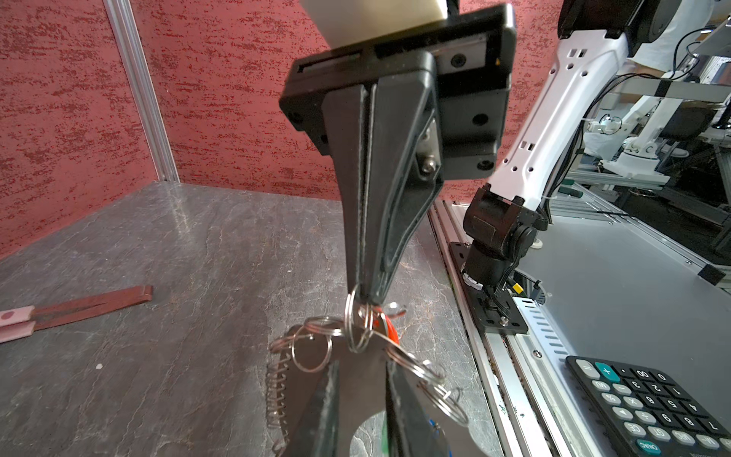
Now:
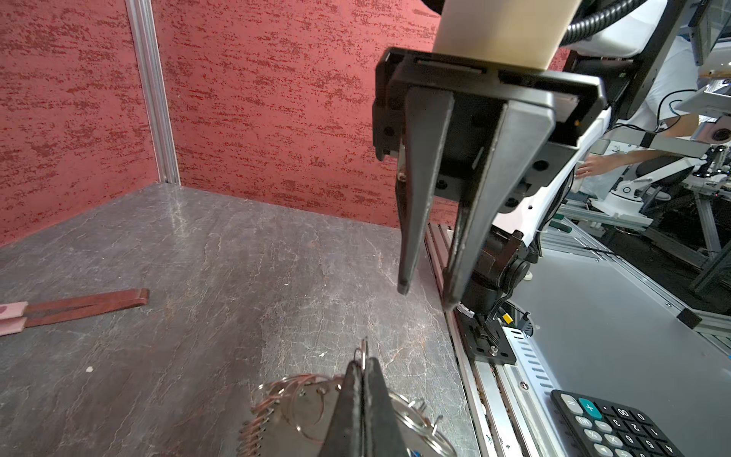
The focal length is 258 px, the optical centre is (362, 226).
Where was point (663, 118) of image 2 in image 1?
[679, 63]
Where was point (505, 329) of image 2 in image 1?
[515, 299]
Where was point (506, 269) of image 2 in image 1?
[508, 237]
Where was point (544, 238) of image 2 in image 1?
[553, 205]
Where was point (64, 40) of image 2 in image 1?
[43, 41]
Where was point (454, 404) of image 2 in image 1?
[465, 377]
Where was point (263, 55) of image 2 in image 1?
[248, 37]
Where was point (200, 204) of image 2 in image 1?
[200, 199]
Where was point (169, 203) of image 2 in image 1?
[169, 200]
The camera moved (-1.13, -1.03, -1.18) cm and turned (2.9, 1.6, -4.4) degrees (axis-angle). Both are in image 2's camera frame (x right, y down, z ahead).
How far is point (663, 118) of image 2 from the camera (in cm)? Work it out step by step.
Same point in image 1: (679, 63)
Lens distortion: small, but non-square pixels can throw off triangulation
Depth by eye ≈ 58.7 cm
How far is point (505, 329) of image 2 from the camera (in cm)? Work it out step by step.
Same point in image 1: (515, 299)
Lens distortion: small
Corrected for the turn = (515, 299) rotated by (-2.9, -1.6, 4.4) degrees = (501, 323)
Shift in y = 323 - 329 = -6 px, too small to triangulate
Depth by eye ≈ 42.5 cm
